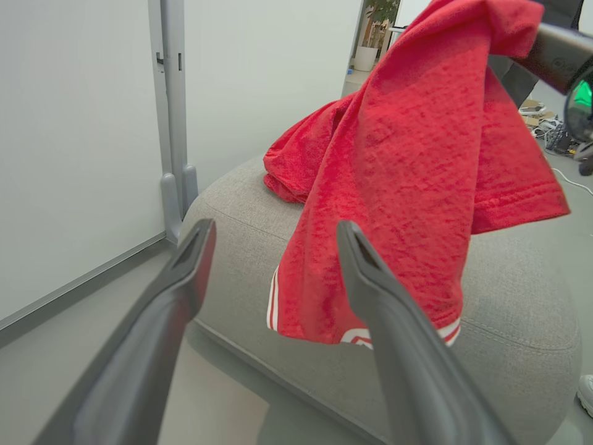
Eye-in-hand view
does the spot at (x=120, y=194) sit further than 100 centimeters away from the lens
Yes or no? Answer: no
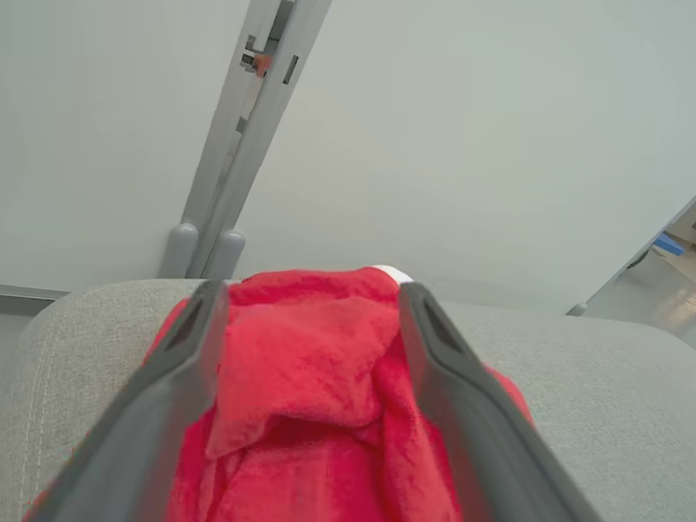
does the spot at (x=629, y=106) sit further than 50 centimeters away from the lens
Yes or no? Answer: yes
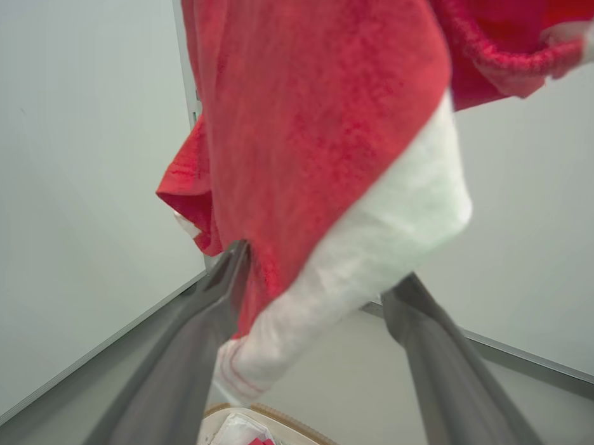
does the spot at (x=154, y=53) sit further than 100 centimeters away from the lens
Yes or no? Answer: no
